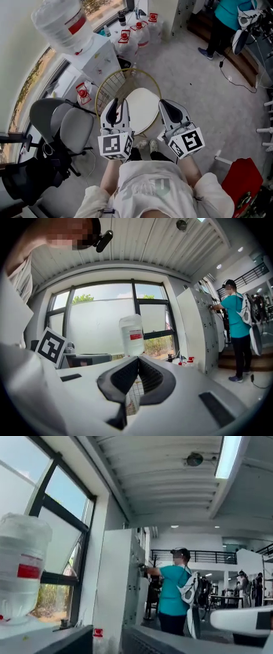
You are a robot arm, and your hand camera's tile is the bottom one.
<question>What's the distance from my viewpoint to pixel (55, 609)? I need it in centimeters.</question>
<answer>about 115.0 cm</answer>
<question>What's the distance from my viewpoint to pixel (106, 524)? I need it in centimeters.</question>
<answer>about 180.1 cm</answer>
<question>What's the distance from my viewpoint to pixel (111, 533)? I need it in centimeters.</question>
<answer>about 163.9 cm</answer>
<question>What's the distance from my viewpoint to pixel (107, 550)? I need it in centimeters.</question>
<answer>about 156.3 cm</answer>
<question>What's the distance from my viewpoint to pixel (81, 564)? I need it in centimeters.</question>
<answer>about 152.7 cm</answer>
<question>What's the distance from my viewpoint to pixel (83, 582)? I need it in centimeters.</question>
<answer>about 147.9 cm</answer>
